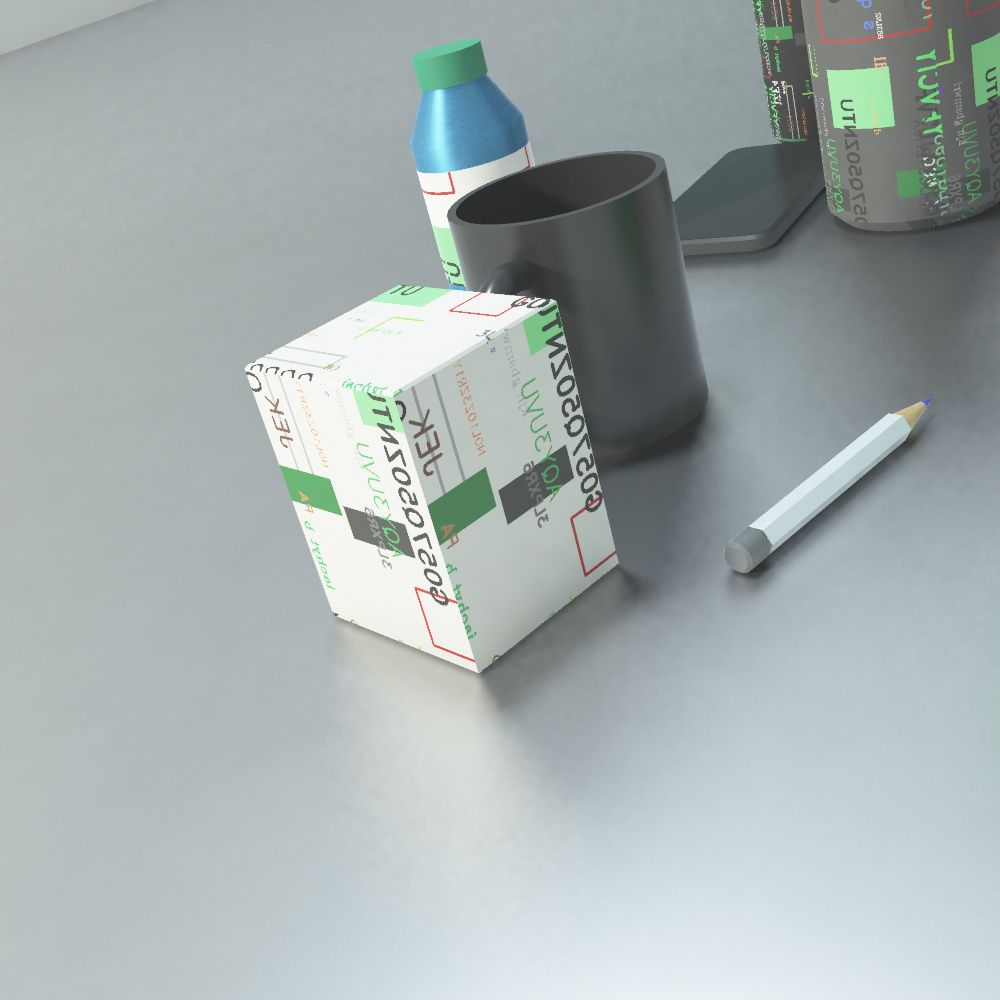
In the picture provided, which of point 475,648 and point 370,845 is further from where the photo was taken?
point 475,648

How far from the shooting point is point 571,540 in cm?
35.4

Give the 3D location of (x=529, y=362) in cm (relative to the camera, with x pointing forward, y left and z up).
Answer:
(33.1, -0.7, 3.5)

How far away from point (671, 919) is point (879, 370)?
9.59 inches

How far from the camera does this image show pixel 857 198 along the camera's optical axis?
1.804 ft

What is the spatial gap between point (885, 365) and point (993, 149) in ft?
0.49

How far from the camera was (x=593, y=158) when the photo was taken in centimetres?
45.3

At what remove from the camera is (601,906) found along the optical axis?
258mm

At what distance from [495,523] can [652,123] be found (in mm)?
564

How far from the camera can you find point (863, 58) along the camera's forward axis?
516 millimetres

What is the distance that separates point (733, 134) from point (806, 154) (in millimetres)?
111

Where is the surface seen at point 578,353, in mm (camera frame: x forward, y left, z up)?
(415, -25, 46)

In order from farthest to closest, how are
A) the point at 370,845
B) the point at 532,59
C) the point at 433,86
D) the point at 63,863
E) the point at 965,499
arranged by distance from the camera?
1. the point at 532,59
2. the point at 433,86
3. the point at 965,499
4. the point at 63,863
5. the point at 370,845

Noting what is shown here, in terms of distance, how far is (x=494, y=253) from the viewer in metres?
0.41

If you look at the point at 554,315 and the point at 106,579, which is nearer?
the point at 554,315

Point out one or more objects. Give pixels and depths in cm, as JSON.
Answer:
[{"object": "mug", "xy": [597, 284], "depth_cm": 40.5}, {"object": "phone", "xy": [749, 198], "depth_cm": 61.4}]

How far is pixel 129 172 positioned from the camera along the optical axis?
1155 mm

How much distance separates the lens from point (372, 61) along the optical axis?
1.40 m
